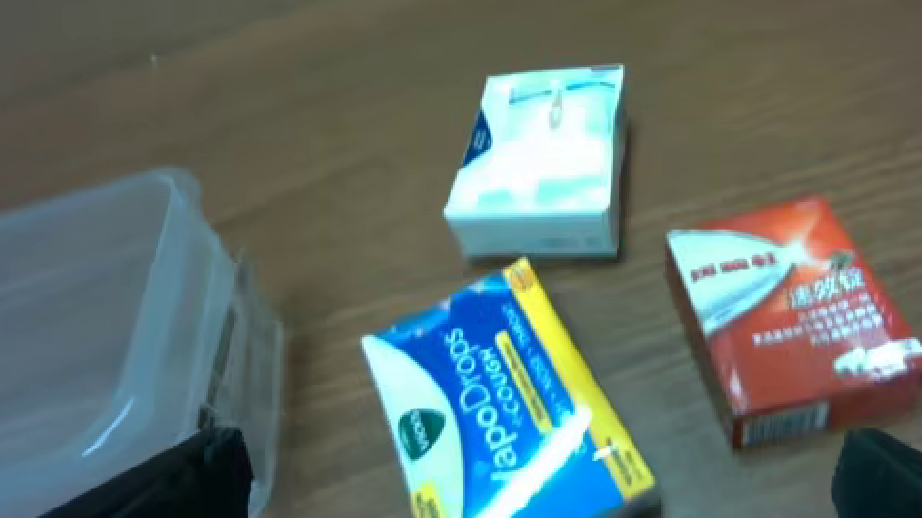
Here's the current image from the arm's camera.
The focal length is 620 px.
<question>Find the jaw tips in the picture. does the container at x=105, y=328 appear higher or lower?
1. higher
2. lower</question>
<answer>1. higher</answer>
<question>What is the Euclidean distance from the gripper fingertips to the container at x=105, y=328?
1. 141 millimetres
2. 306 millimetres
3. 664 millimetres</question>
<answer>2. 306 millimetres</answer>
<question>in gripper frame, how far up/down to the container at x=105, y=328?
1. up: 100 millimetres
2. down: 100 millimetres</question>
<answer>2. down: 100 millimetres</answer>
